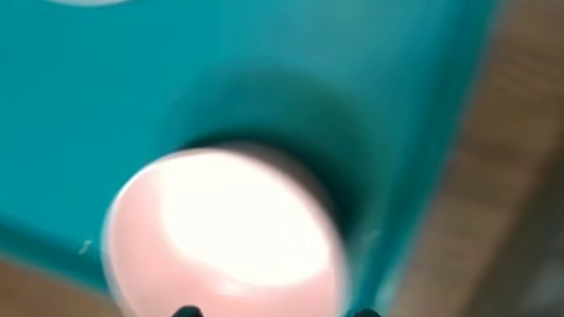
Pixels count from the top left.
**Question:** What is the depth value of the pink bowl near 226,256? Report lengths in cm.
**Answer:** 30.9

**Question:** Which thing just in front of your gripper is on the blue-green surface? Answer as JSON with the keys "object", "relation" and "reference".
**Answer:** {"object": "pale pink round container", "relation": "on", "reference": "blue-green surface"}

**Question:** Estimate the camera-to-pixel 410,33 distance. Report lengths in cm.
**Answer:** 25.6

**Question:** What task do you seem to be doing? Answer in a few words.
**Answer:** Picking up or placing a pink container

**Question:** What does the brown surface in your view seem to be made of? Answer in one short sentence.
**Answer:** It seems to be made of wood.

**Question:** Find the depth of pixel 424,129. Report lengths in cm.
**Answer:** 27.0

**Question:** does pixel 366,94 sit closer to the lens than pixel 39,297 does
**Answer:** yes

